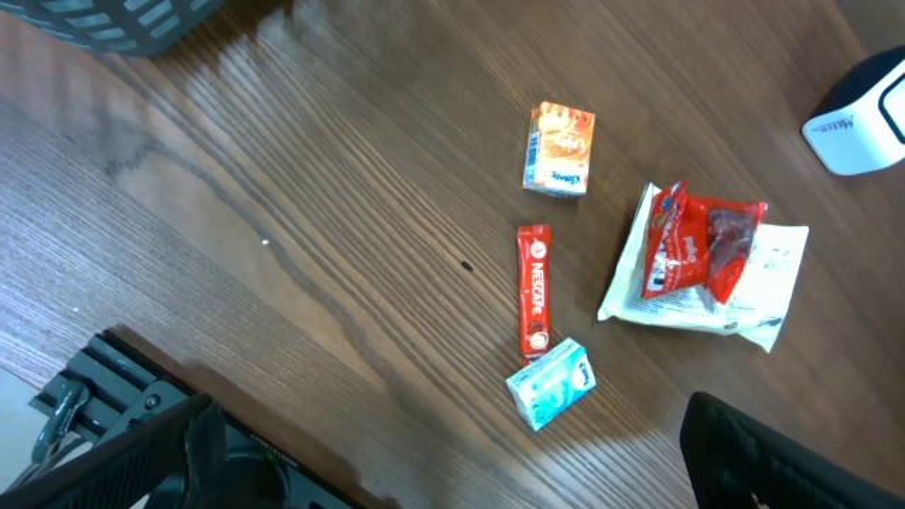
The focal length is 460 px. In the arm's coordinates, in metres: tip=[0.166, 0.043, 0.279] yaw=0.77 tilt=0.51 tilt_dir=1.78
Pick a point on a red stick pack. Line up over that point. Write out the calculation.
Red stick pack: pixel (535, 235)
Spot straight below the gripper: (349, 285)
Offset right in the picture ≈ 0.162 m
Offset up in the picture ≈ 0.044 m
Picture right, in the arm's axes = (cos(yaw), sin(yaw)) = (cos(0.77), sin(0.77)) = (0.718, 0.696)
Picture up, in the arm's axes = (-sin(yaw), cos(yaw)) = (-0.696, 0.718)
Move = offset right × picture right + offset up × picture up = 0.162 × (0.718, 0.696) + 0.044 × (-0.696, 0.718) = (0.086, 0.144) m
New position = tip + move = (0.166, 0.043) + (0.086, 0.144) = (0.252, 0.187) m
Length of the move = √(0.086² + 0.144²) = 0.168 m
Already lined up (within 0.02 m)? 0.168 ≥ 0.02, so no
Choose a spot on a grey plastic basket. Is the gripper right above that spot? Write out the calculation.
Grey plastic basket: pixel (130, 27)
Spot straight below the gripper: (349, 285)
Offset right in the picture ≈ -0.133 m
Offset up in the picture ≈ 0.162 m
Picture right, in the arm's axes = (cos(yaw), sin(yaw)) = (cos(0.77), sin(0.77)) = (0.718, 0.696)
Picture up, in the arm's axes = (-sin(yaw), cos(yaw)) = (-0.696, 0.718)
Move = offset right × picture right + offset up × picture up = -0.133 × (0.718, 0.696) + 0.162 × (-0.696, 0.718) = (-0.208, 0.024) m
New position = tip + move = (0.166, 0.043) + (-0.208, 0.024) = (-0.042, 0.067) m
Length of the move = √((-0.208)² + 0.024²) = 0.209 m
Lined up (within 0.02 m)? 0.209 ≥ 0.02, so no
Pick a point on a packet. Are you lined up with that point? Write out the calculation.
Packet: pixel (557, 157)
Spot straight below the gripper: (349, 285)
Offset right in the picture ≈ 0.174 m
Offset up in the picture ≈ 0.110 m
Picture right, in the arm's axes = (cos(yaw), sin(yaw)) = (cos(0.77), sin(0.77)) = (0.718, 0.696)
Picture up, in the arm's axes = (-sin(yaw), cos(yaw)) = (-0.696, 0.718)
Move = offset right × picture right + offset up × picture up = 0.174 × (0.718, 0.696) + 0.110 × (-0.696, 0.718) = (0.048, 0.200) m
New position = tip + move = (0.166, 0.043) + (0.048, 0.200) = (0.214, 0.243) m
Length of the move = √(0.048² + 0.200²) = 0.206 m
Lined up (within 0.02 m)? 0.206 ≥ 0.02, so no
